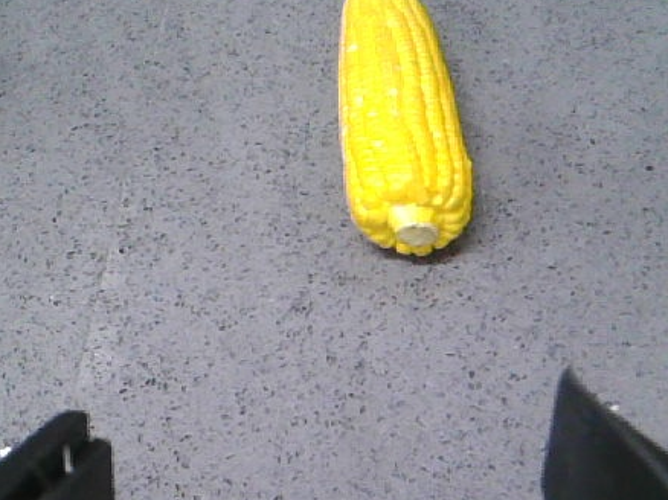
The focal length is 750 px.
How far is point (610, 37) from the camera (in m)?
0.39
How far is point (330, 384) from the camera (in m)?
0.28
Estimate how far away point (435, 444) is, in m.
0.27
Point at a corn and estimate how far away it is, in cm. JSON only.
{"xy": [407, 163], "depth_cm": 28.5}
